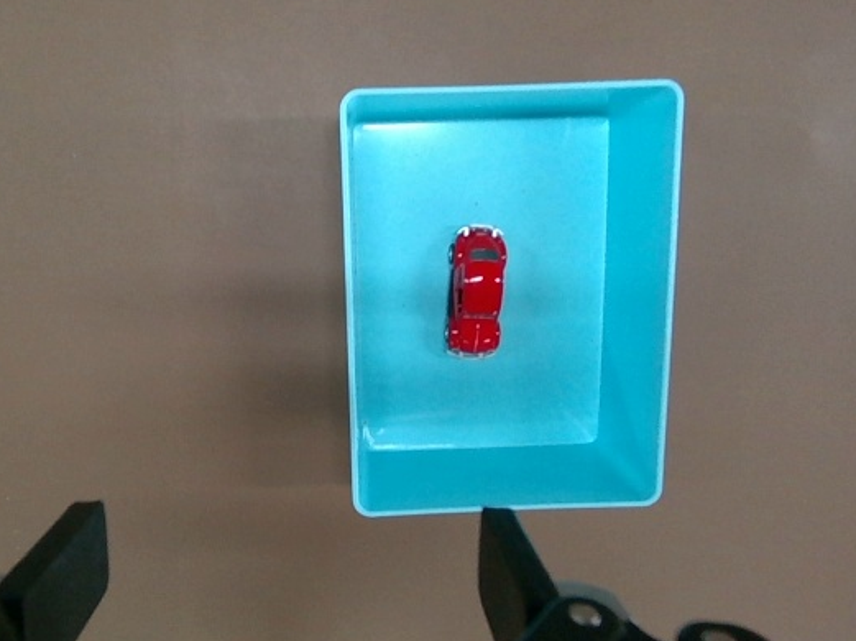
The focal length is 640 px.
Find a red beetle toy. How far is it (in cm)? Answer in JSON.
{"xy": [475, 293], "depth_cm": 51.9}
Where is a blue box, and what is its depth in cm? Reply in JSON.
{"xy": [510, 479], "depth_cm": 52.7}
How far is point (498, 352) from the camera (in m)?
0.569
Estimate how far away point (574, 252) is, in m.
0.554
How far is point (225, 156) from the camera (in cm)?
54.3
